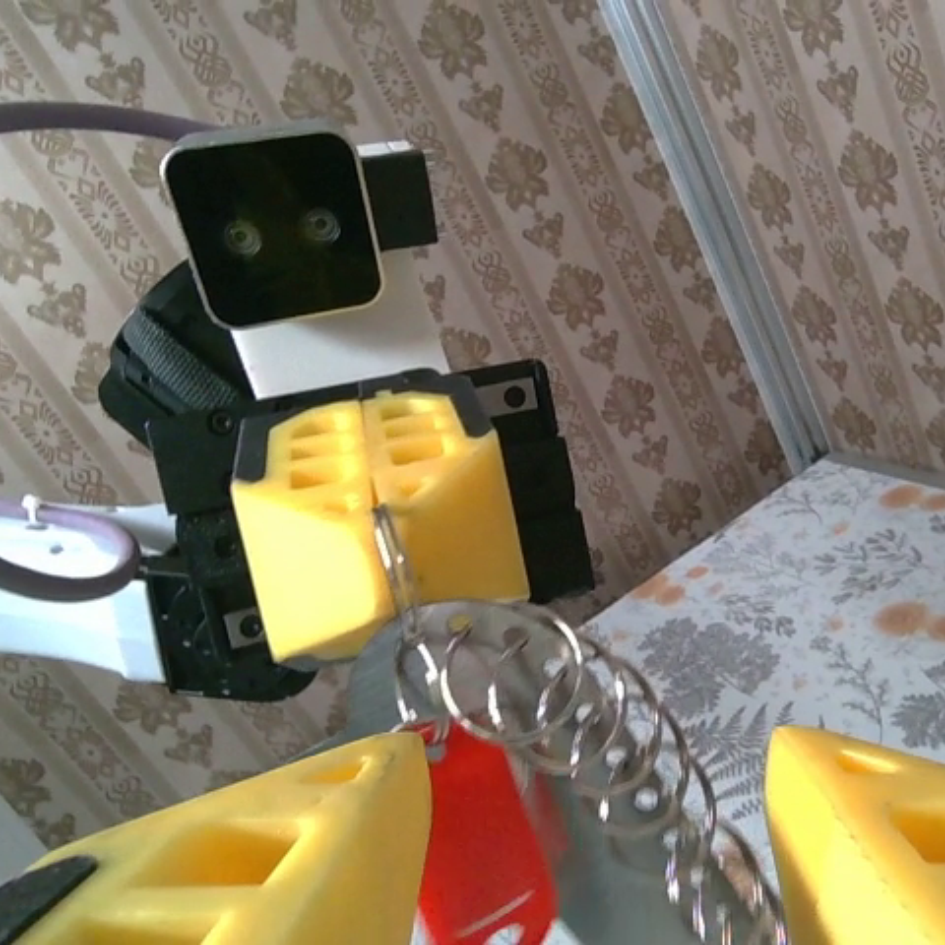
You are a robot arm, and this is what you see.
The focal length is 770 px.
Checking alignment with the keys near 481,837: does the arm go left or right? Left
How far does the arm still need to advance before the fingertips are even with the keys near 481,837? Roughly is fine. Roughly 1 cm
